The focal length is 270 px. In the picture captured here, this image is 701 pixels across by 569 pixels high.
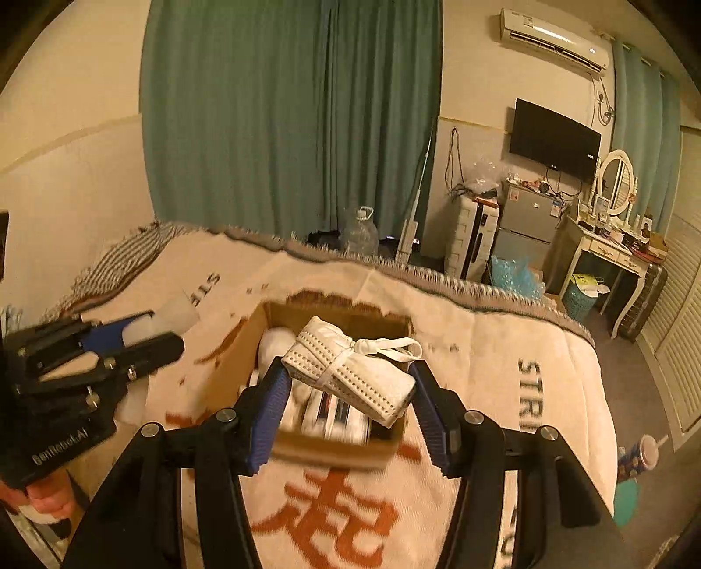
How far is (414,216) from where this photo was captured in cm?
209.0

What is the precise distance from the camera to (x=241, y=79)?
1.01 metres

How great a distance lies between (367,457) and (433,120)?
6.965 ft

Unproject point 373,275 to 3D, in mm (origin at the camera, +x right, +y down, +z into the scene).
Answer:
(52, -40, 591)

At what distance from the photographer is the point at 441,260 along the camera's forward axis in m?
2.13

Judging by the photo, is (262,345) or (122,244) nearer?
(262,345)

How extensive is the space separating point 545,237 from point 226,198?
1953 millimetres

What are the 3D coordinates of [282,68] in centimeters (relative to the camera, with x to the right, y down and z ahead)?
(-42.8, -143.6, 123.2)

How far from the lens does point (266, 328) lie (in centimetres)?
39.7

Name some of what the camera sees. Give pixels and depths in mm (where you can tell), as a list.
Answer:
- small fridge [526, 223]: 1407 mm
- open cardboard box [232, 363]: 309 mm
- water jug [362, 232]

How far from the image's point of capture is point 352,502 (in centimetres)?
25.0

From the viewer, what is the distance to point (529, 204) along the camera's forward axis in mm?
1341

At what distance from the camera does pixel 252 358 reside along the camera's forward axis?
36.0 centimetres

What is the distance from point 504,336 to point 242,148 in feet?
4.84

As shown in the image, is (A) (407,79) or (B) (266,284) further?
(A) (407,79)

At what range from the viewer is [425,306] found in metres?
0.53

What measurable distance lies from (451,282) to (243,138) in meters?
1.31

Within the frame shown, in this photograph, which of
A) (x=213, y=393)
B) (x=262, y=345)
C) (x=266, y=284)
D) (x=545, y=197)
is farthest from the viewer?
(x=545, y=197)
